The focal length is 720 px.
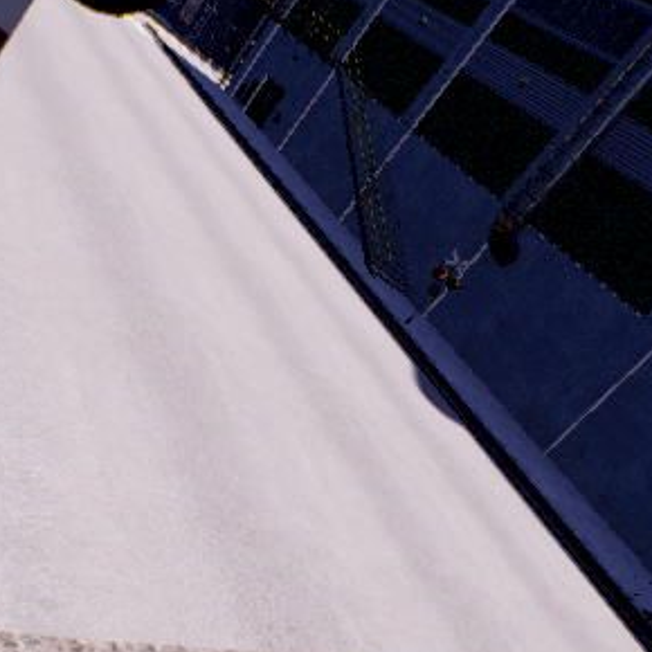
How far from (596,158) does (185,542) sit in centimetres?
2362

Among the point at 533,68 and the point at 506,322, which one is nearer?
the point at 506,322

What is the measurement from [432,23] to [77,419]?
32.5 m

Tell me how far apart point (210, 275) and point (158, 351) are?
4.77 meters

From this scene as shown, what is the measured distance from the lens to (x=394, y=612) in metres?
8.22

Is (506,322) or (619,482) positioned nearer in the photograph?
(619,482)

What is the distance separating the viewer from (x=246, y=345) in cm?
1250

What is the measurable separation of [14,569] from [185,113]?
26945mm

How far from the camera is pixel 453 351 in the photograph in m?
26.7

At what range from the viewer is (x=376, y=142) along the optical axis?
35.1m

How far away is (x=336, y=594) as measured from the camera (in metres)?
7.66

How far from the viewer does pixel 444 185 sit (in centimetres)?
3097

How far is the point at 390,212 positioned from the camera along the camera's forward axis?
1257 inches

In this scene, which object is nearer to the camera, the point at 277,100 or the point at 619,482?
the point at 619,482

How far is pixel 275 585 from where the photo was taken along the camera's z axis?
701cm

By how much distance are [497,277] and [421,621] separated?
20.0 m

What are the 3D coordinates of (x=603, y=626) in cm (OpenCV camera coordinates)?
(545, 591, 1340)

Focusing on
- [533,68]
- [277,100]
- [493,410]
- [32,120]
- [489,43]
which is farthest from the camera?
[277,100]

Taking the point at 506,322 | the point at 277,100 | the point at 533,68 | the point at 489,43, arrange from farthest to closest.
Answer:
the point at 277,100
the point at 489,43
the point at 533,68
the point at 506,322

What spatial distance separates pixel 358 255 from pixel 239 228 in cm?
1069

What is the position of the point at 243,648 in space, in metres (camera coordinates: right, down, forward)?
(-0.72, 2.82, 5.87)

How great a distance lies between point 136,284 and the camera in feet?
37.1

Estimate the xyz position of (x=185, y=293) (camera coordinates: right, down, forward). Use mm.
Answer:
(-2414, -466, 12533)
